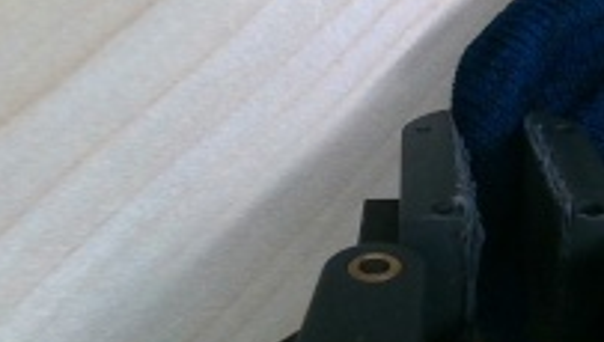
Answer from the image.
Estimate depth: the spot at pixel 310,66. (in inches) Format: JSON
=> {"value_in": 4.9}
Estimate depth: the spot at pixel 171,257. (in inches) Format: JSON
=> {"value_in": 4.6}
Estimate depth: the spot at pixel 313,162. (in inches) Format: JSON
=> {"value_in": 4.7}
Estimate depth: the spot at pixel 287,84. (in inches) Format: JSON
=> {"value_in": 4.9}
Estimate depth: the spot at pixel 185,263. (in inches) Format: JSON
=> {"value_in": 4.6}
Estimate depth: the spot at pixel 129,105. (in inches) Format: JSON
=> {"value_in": 4.9}
